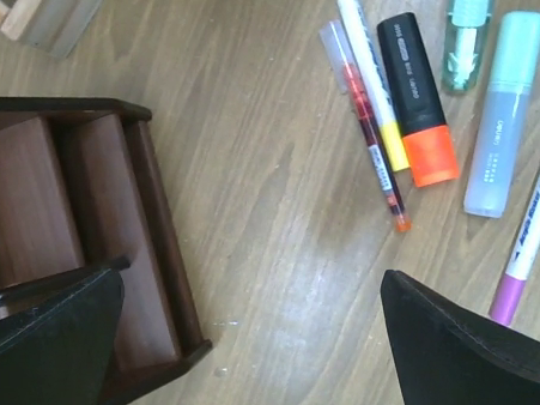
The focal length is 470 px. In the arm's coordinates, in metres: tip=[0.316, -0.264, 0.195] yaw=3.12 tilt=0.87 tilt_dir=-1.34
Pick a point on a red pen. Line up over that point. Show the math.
Red pen: pixel (332, 35)
Going straight down, the gripper lands at: (336, 239)
Offset right in the image ≈ 0.000 m
Offset up in the image ≈ 0.132 m
Image right, in the arm's axes = (cos(yaw), sin(yaw)) = (cos(3.12), sin(3.12)) = (-1.000, 0.022)
Image up, in the arm's axes = (-sin(yaw), cos(yaw)) = (-0.022, -1.000)
Move = offset right · image right + offset up · image up = 0.000 · (-1.000, 0.022) + 0.132 · (-0.022, -1.000) = (-0.003, -0.132) m
Goal = tip + move = (0.316, -0.264) + (-0.003, -0.132) = (0.313, -0.396) m
Distance to move = √((-0.003)² + (-0.132)²) = 0.132 m
Already lined up (within 0.02 m)? 0.132 ≥ 0.02, so no
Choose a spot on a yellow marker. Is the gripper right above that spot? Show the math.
Yellow marker: pixel (351, 8)
Going straight down, the gripper lands at: (336, 239)
Offset right in the image ≈ 0.013 m
Offset up in the image ≈ 0.147 m
Image right, in the arm's axes = (cos(yaw), sin(yaw)) = (cos(3.12), sin(3.12)) = (-1.000, 0.022)
Image up, in the arm's axes = (-sin(yaw), cos(yaw)) = (-0.022, -1.000)
Move = offset right · image right + offset up · image up = 0.013 · (-1.000, 0.022) + 0.147 · (-0.022, -1.000) = (-0.016, -0.147) m
Goal = tip + move = (0.316, -0.264) + (-0.016, -0.147) = (0.300, -0.411) m
Distance to move = √((-0.016)² + (-0.147)²) = 0.148 m
Lined up (within 0.02 m)? 0.148 ≥ 0.02, so no
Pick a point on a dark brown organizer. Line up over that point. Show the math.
Dark brown organizer: pixel (31, 191)
Going straight down, the gripper lands at: (336, 239)
Offset right in the image ≈ -0.169 m
Offset up in the image ≈ 0.032 m
Image right, in the arm's axes = (cos(yaw), sin(yaw)) = (cos(3.12), sin(3.12)) = (-1.000, 0.022)
Image up, in the arm's axes = (-sin(yaw), cos(yaw)) = (-0.022, -1.000)
Move = offset right · image right + offset up · image up = -0.169 · (-1.000, 0.022) + 0.032 · (-0.022, -1.000) = (0.168, -0.036) m
Goal = tip + move = (0.316, -0.264) + (0.168, -0.036) = (0.484, -0.300) m
Distance to move = √(0.168² + (-0.036)²) = 0.172 m
Already lined up (within 0.02 m)? 0.172 ≥ 0.02, so no
